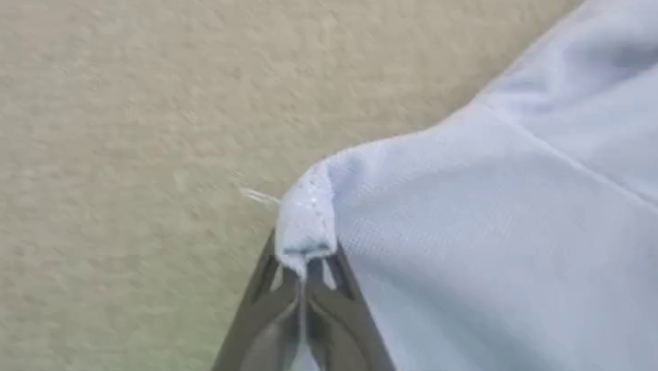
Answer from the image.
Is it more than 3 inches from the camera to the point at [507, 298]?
Yes.
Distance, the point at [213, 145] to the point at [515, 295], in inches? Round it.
4
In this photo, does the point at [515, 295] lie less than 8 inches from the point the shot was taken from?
Yes.
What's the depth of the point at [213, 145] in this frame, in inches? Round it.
5
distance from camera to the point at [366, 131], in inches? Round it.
6
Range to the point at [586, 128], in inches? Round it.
5
